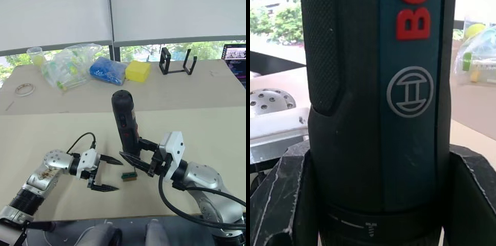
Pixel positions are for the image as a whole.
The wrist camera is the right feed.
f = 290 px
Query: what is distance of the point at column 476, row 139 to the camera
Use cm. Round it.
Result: 38 cm.
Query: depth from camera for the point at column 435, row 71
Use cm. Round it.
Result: It's about 6 cm away.
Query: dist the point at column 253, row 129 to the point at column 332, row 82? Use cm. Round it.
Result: Roughly 11 cm.
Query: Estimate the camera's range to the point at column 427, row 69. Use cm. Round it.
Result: About 6 cm.
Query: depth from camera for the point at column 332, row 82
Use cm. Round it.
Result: I'd say 6 cm.
